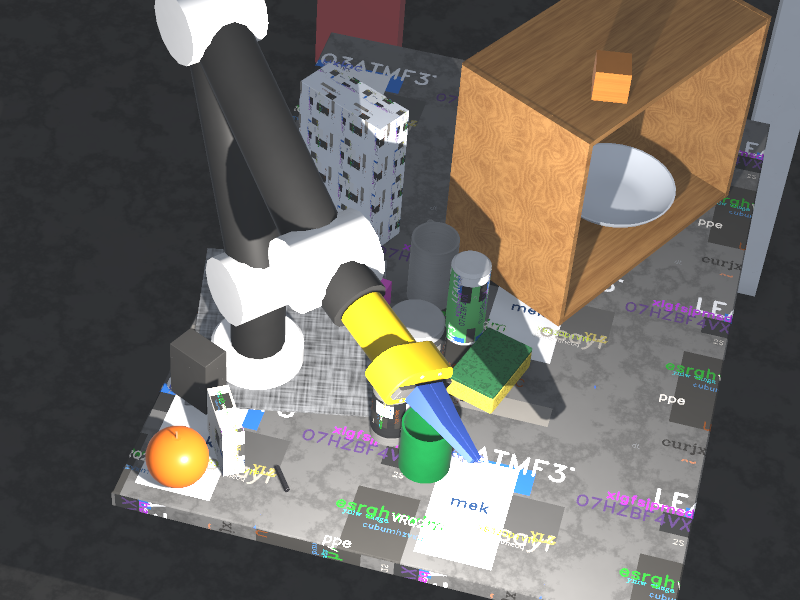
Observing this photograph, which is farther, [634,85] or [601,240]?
[601,240]

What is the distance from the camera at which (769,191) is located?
3709mm

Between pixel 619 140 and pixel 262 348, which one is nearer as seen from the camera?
pixel 262 348

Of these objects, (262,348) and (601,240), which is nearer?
(262,348)

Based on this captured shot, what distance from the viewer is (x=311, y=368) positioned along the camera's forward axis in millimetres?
2565

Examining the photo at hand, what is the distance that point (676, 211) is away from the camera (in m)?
2.82

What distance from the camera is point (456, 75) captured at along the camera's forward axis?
3.02 metres

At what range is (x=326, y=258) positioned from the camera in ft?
7.18

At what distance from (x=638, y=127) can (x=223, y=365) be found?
809 millimetres

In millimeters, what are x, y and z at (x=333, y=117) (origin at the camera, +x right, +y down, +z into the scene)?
(-90, -247, 2625)

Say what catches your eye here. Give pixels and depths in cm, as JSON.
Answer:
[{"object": "mug", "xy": [422, 450], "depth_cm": 239.7}, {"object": "sponge", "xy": [489, 370], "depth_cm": 253.7}]

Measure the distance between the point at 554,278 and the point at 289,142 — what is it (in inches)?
20.58

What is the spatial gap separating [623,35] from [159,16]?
25.55 inches

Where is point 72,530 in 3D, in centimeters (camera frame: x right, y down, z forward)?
(-57.2, 40.3, 339.0)

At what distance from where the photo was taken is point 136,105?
4.21 meters

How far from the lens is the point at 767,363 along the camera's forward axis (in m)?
3.78

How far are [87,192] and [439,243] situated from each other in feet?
5.03

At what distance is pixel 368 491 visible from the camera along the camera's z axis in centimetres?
242.7
